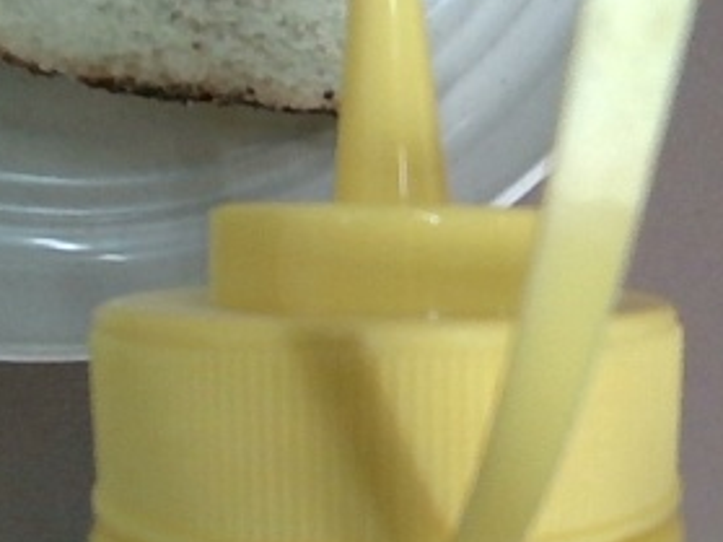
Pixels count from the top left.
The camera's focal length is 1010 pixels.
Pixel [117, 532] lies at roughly 87 millimetres from the camera.
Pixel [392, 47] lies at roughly 102 millimetres from the camera.
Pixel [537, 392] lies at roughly 68 millimetres from the camera.
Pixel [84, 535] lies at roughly 209 millimetres from the camera.
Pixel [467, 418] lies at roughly 74 millimetres from the camera.
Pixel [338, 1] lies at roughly 155 millimetres from the camera.
